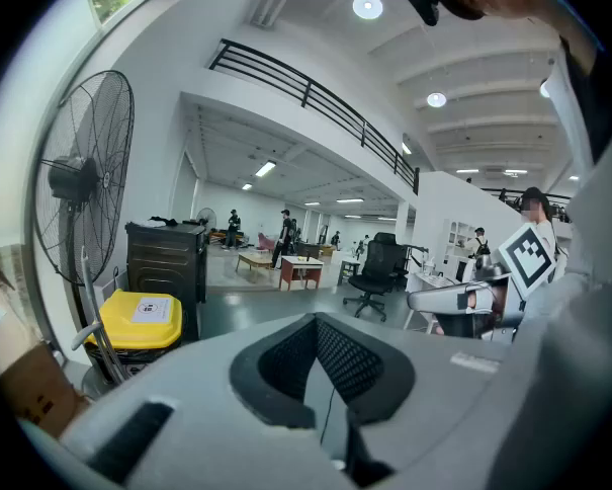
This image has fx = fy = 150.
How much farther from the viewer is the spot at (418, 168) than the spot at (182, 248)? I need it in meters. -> 3.53
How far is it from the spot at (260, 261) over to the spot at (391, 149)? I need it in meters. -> 4.49
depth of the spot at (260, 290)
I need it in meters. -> 2.45
